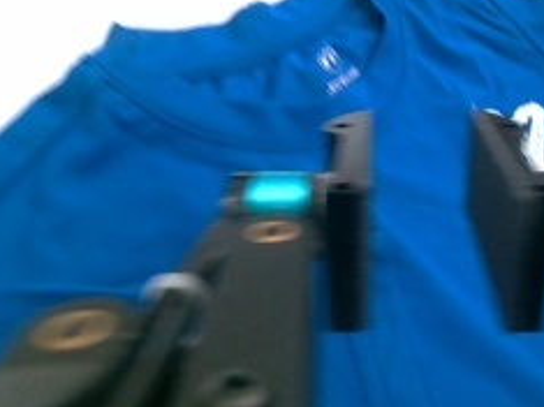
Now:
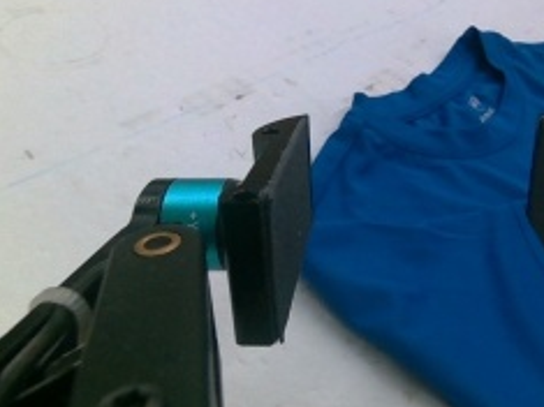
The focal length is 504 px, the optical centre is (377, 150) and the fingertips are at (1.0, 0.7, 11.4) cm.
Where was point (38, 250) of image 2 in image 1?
out of view
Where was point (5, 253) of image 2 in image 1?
out of view
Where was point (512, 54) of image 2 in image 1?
out of view
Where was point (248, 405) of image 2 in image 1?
out of view
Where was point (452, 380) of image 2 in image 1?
out of view
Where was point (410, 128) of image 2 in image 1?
[205, 92]
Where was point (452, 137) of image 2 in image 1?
[271, 114]
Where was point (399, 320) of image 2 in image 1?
out of view
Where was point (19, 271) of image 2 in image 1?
out of view
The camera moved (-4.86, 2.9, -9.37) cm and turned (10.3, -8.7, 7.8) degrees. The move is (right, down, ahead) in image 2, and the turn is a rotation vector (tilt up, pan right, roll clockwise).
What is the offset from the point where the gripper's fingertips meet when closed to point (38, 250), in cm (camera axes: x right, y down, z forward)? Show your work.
Same point in image 1: out of view, so can't triangulate
Depth by eye ≈ 17.5 cm
Right of the camera = (x − centre x) × depth / focal length = (38 − 377) × 17.5 / 504 = -11.8 cm
Down from the camera = (y − centre y) × depth / focal length = (250 − 150) × 17.5 / 504 = 3.5 cm
Offset = (right, down, depth) − fingertips = (-11.8, 3.5, 17.5) − (1.0, 0.7, 11.4) = (-12.8, 2.8, 6.1) cm
Is that point where the fingertips would close? no
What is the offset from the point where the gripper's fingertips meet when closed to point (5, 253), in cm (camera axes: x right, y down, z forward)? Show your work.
Same point in image 1: out of view, so can't triangulate
Depth by eye ≈ 17.1 cm
Right of the camera ≈ -12.8 cm
Down from the camera ≈ 3.5 cm
Offset = (right, down, depth) − fingertips = (-12.8, 3.5, 17.1) − (1.0, 0.7, 11.4) = (-13.8, 2.8, 5.7) cm
Is that point where the fingertips would close? no
